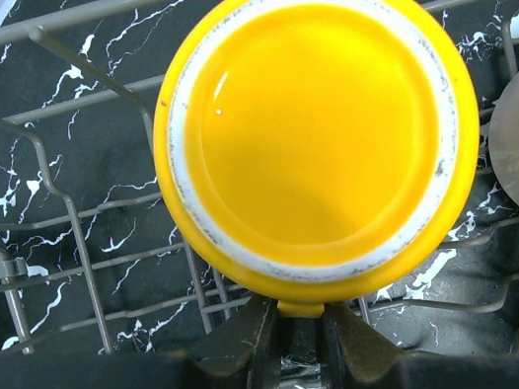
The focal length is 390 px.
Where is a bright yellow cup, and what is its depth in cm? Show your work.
Position in the image: (316, 140)
Opposite edges: (154, 151), (476, 151)
Span in the image = 476 − 154 = 322 px
Physical span ≈ 8.5 cm
Depth = focal length × physical span ÷ span in the image = 390 × 8.5 ÷ 322 = 10.3 cm
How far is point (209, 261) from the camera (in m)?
0.106
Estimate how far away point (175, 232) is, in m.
0.217
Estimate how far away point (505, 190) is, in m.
0.191
